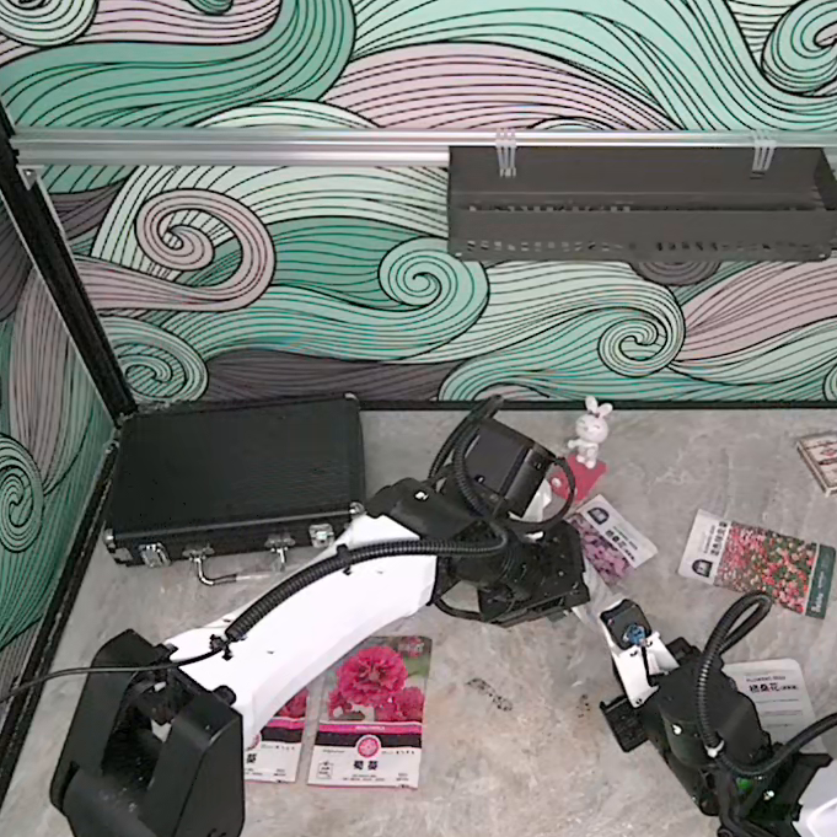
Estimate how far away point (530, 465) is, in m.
0.693
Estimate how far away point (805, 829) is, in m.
0.618
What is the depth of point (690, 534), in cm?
109.4
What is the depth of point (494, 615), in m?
0.782
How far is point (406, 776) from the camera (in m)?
0.896
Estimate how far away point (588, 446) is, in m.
1.124
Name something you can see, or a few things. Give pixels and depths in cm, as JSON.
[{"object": "small seed packet", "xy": [835, 467], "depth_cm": 114.5}]
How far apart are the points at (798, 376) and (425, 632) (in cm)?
63.5
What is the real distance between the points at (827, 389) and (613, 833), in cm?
71.1
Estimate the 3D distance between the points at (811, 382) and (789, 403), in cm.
4.1
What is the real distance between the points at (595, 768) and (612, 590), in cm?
21.5
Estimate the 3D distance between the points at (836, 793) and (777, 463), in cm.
60.9
